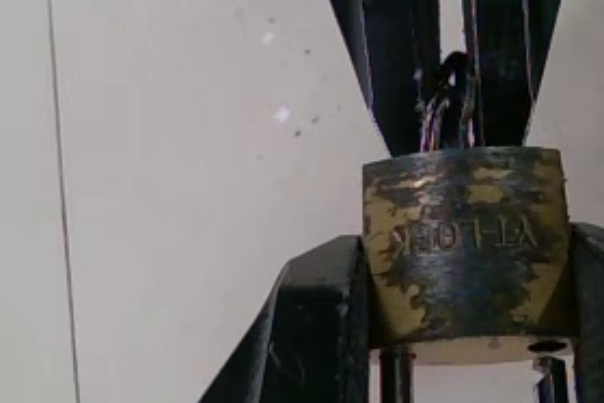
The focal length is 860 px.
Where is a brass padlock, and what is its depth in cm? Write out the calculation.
Position in the image: (467, 231)
Edge pixels: (461, 149), (475, 361)
Apparent size = sqrt((475 - 461)^2 + (361 - 149)^2) = 212 px
True size ≈ 2.3 cm
Depth = focal length * true size / apparent size = 860 * 2.3 / 212 = 9.3 cm
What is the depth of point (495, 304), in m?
0.087
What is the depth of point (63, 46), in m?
0.362
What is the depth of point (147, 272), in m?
0.267
